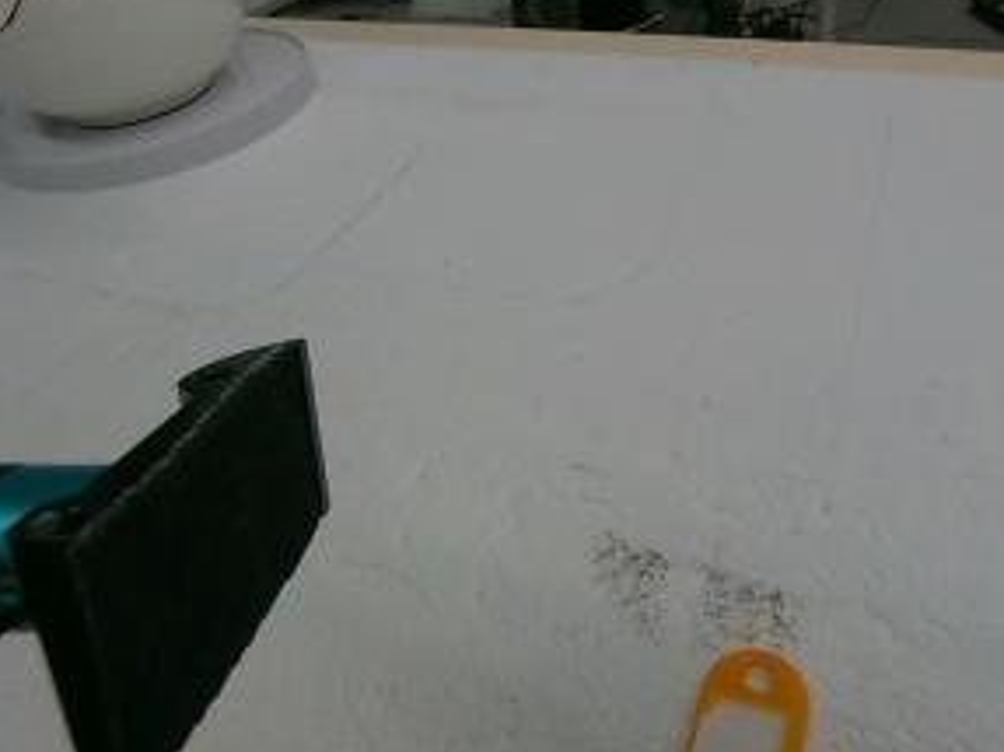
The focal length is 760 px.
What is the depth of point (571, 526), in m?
0.194
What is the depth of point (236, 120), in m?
0.370
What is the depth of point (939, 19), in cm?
196.1
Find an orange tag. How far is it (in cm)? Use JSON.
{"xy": [750, 725], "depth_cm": 15.2}
